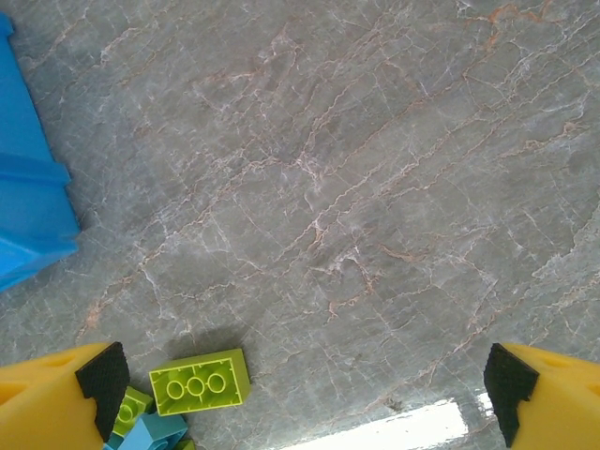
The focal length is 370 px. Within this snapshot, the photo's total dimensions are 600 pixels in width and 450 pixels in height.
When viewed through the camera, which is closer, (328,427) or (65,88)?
(328,427)

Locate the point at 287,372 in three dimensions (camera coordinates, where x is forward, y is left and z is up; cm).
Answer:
(25.8, 1.2, -10.6)

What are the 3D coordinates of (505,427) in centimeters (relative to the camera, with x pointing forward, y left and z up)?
(8.6, -4.8, -4.9)

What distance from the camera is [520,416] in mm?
80

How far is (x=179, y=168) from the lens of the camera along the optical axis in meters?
0.274

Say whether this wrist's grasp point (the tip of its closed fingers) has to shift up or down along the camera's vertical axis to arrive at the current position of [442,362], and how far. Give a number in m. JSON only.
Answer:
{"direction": "down", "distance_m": 0.056}

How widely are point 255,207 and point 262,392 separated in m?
0.133

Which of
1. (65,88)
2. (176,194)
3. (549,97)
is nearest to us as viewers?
(549,97)

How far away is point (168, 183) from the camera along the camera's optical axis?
27.6 centimetres

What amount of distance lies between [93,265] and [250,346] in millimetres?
143

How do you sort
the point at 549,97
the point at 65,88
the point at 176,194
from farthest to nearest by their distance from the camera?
the point at 65,88 → the point at 176,194 → the point at 549,97

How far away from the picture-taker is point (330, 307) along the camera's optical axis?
0.824 feet

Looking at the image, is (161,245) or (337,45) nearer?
(337,45)

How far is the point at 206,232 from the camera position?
27.0 centimetres

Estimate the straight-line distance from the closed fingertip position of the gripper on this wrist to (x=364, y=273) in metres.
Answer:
0.158

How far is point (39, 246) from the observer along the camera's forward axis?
0.238 metres

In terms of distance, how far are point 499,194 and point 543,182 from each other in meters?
0.026

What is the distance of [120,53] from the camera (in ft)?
0.931

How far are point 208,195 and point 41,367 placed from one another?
20.0 cm

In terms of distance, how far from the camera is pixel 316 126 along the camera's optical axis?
252 mm

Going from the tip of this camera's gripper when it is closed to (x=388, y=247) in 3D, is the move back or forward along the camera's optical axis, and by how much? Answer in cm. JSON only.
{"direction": "forward", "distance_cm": 14.9}

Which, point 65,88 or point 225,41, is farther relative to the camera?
point 65,88

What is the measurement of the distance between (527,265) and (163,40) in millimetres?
300

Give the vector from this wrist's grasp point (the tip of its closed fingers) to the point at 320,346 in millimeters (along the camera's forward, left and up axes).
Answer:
(160, -11, -51)

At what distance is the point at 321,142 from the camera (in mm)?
251

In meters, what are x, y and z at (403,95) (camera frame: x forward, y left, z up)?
(0.240, -0.066, 0.083)

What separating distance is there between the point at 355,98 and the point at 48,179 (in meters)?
0.233
